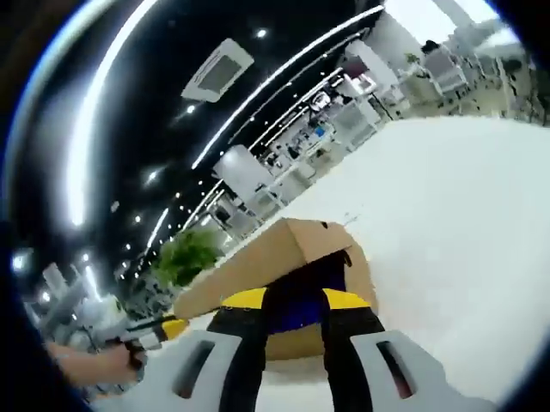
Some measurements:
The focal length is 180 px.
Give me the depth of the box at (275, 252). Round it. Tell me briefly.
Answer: 14 centimeters from the camera.
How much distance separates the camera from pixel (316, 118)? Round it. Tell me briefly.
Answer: 535 centimeters or so.
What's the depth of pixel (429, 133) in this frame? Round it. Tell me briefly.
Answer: It's roughly 41 centimeters from the lens.
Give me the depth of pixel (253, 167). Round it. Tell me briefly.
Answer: Looks like 549 centimeters.
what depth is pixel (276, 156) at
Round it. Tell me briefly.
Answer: Its depth is about 572 centimeters.
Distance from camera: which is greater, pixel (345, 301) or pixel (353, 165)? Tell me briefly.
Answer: Pixel (353, 165), by depth.
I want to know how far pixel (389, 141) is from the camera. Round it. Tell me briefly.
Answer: Estimated at 64 centimeters.
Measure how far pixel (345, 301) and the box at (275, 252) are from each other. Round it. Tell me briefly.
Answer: Best guess: 7 centimeters.
